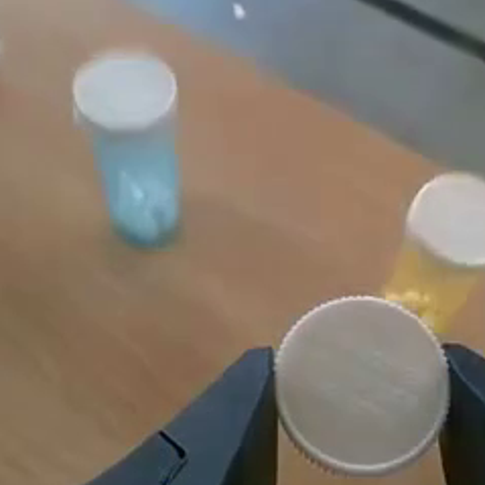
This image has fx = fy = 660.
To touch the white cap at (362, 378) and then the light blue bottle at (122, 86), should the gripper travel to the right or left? Left.
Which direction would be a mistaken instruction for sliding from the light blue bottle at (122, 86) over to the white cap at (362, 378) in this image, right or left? Left.
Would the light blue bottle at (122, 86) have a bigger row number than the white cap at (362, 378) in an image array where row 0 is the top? No.
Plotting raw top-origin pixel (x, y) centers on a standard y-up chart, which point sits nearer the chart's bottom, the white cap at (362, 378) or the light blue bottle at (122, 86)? The light blue bottle.
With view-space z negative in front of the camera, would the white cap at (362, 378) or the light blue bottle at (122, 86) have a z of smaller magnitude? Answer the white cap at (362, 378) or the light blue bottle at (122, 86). The white cap.
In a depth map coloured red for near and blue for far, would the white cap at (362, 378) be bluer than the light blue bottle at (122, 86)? No.
